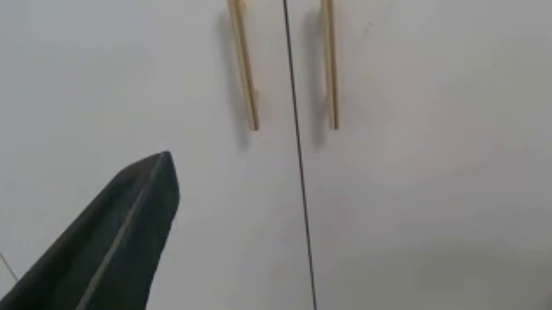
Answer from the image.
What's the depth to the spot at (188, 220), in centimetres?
68.7 cm
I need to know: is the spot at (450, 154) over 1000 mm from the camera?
No
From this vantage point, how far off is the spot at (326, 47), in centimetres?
51.4 cm
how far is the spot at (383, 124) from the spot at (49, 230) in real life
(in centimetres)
41.3 cm
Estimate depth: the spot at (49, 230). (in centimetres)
70.1 cm
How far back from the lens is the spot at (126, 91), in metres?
0.579 m
